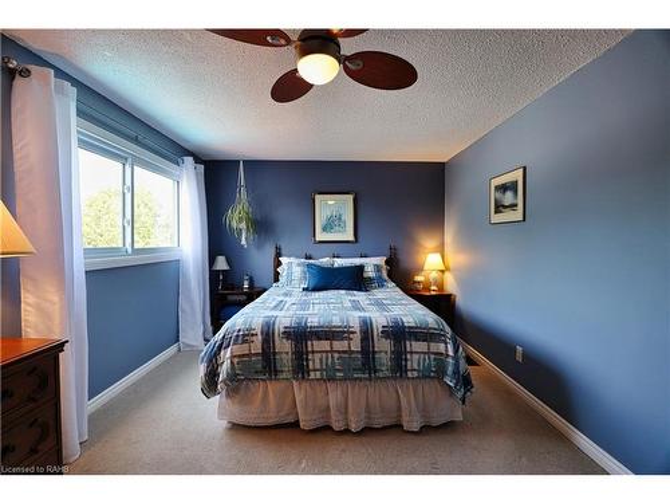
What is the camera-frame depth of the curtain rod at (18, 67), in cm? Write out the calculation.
Opposite edges: (1, 58), (30, 75)
Actual span parallel to the image plane ~ 17.7 cm
Apparent span = sqrt((30 - 1)**2 + (75 - 58)**2) = 34 px
Focal length ~ 310 px
Distance from the camera = focal length * actual span / apparent span = 310 * 17.7 / 34 = 161.4 cm
